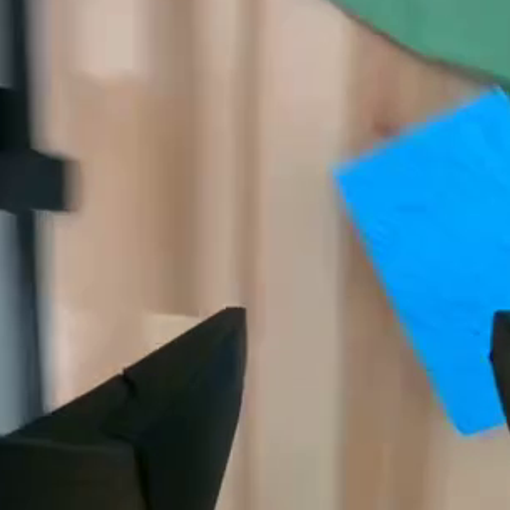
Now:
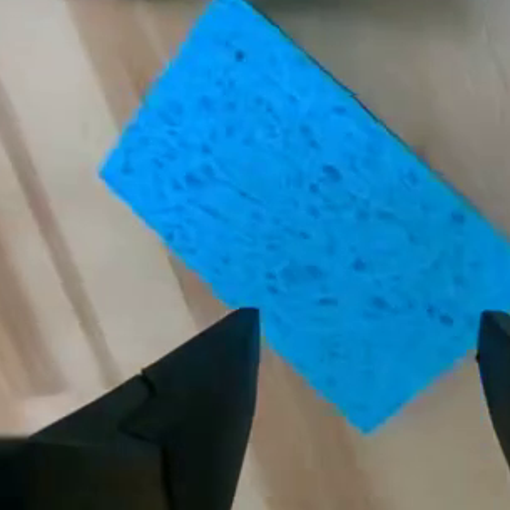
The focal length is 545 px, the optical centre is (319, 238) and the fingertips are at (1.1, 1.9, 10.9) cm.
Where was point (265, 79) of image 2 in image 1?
[502, 160]
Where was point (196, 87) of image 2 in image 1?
[445, 144]
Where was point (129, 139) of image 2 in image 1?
[370, 160]
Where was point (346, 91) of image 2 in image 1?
out of view
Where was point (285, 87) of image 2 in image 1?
out of view
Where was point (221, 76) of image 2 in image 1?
[469, 144]
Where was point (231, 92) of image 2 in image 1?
[471, 158]
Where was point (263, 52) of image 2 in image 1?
out of view
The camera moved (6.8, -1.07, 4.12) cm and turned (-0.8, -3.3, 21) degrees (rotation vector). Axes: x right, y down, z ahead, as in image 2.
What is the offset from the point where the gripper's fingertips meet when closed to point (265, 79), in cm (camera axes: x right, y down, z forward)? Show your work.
Match in image 1: (502, 160)
Lens distortion: small
With the camera's turn undone = (502, 160) rotated by (0.8, 3.3, -21) degrees = (495, 83)
Parallax in x = 495 - 265 = 230 px
Pixels from centre = 495 - 319 = 176 px
Depth = (focal length · move right - pixels from centre · move ahead) / parallax = (545 · 6.8 - 176 · 4.12) / 230 = (3706 - 725.12) / 230 = 2980.88 / 230 = 13.0 cm
Right of the camera = (x - centre x) · depth / focal length = (265 - 319) · 13.0 / 545 = -1.3 cm
Down from the camera = (y - centre y) · depth / focal length = (79 - 238) · 13.0 / 545 = -3.8 cm
From the fingertips = (right, down, depth) - fingertips = (-1.3, -3.8, 13.0) - (1.1, 1.9, 10.9) = (-2.4, -5.7, 2.1) cm
Would the fingertips close on that exact spot? no
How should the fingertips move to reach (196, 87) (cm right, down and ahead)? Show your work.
Match in image 1: (445, 144)
Lens distortion: small
With the camera's turn undone = (445, 144) rotated by (0.8, 3.3, -21) degrees = (434, 90)
Parallax in x = 434 - 196 = 238 px
Pixels from centre = 434 - 319 = 115 px
Depth = (focal length · move right - pixels from centre · move ahead) / parallax = (545 · 6.8 - 115 · 4.12) / 238 = (3706 - 473.8) / 238 = 3232.2 / 238 = 13.6 cm
Right of the camera = (x - centre x) · depth / focal length = (196 - 319) · 13.6 / 545 = -3.1 cm
Down from the camera = (y - centre y) · depth / focal length = (87 - 238) · 13.6 / 545 = -3.8 cm
From the fingertips = (right, down, depth) - fingertips = (-3.1, -3.8, 13.6) - (1.1, 1.9, 10.9) = (-4.2, -5.7, 2.7) cm
Would the fingertips close on that exact spot? no
